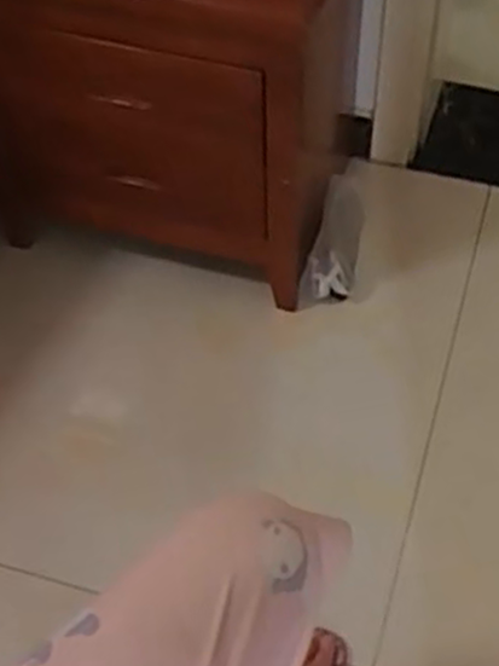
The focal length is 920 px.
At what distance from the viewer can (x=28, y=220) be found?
51.01 inches

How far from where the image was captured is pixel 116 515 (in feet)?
3.527

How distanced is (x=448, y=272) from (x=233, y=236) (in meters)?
0.313

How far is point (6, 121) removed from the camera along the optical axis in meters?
1.192

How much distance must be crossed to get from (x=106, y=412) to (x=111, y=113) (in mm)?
363

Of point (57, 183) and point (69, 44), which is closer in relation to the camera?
point (69, 44)

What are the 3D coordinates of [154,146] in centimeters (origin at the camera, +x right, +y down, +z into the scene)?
(-11.5, -22.7, 112.3)

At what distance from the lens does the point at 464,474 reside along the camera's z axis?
106.7 cm

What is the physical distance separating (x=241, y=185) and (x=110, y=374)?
0.288 metres

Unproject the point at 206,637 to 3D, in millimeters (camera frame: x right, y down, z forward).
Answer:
(-24, 172, 530)

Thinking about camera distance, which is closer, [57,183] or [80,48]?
[80,48]

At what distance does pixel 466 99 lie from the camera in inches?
60.92

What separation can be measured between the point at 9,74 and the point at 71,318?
31.1cm

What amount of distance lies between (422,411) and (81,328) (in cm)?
44.6

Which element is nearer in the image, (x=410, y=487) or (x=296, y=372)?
(x=410, y=487)

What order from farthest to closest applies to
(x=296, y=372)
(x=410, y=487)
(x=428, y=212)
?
(x=428, y=212) → (x=296, y=372) → (x=410, y=487)

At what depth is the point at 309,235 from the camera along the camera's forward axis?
1227mm

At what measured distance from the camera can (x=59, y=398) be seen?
3.802 feet

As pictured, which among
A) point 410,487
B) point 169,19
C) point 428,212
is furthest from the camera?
point 428,212

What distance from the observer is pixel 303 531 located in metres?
0.583

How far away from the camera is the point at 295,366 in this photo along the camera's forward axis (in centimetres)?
118.1

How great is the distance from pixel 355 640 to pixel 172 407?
35.6cm

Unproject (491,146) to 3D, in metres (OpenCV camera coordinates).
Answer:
(0.408, -0.314, 1.509)
